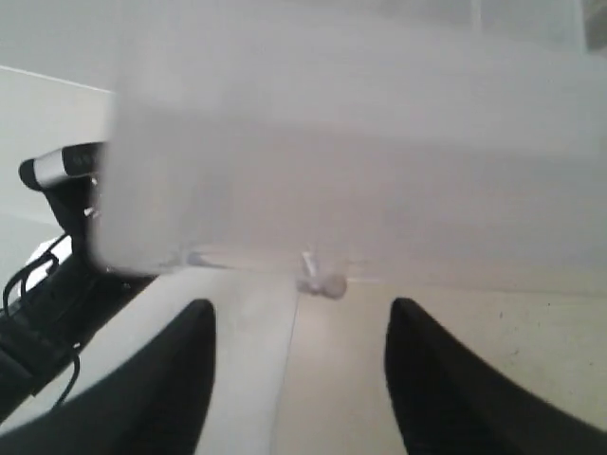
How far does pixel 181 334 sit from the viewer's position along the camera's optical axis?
0.095 m

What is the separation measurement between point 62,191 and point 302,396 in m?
0.588

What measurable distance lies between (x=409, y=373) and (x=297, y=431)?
731 millimetres

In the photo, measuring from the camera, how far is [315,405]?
2.262ft

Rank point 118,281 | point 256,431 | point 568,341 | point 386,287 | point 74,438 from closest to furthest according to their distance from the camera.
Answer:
point 74,438 < point 568,341 < point 118,281 < point 386,287 < point 256,431

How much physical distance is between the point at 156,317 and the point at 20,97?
1.635ft

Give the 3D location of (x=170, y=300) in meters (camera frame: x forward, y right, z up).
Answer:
(0.864, -0.243, -0.172)

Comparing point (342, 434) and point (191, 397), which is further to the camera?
point (342, 434)

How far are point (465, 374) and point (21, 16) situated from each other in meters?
0.873

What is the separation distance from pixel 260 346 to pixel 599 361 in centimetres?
72.8

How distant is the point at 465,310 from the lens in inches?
14.30

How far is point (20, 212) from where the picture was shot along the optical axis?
0.856 meters

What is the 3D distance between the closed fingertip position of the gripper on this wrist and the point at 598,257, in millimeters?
207

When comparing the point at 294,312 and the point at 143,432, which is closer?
the point at 143,432

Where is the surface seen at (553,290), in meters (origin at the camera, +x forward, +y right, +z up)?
(0.277, 0.147, -0.049)

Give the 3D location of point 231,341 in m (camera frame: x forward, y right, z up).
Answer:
(0.888, -0.133, -0.254)

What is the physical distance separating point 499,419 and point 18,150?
99.7 cm

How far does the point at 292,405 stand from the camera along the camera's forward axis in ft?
2.704

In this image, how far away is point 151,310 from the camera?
2.793 feet

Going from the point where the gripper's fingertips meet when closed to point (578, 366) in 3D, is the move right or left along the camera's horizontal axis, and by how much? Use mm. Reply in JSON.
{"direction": "right", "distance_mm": 144}

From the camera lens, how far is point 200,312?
0.344ft

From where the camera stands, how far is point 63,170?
307 mm

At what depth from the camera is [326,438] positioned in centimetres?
60.8

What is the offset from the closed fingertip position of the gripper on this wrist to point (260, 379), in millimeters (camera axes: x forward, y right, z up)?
(758, -78, -290)

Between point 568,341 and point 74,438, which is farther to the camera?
point 568,341

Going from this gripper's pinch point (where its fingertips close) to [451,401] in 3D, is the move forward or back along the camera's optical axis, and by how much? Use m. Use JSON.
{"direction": "back", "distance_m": 0.043}

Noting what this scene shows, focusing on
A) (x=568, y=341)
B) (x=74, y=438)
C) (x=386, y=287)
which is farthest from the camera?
(x=386, y=287)
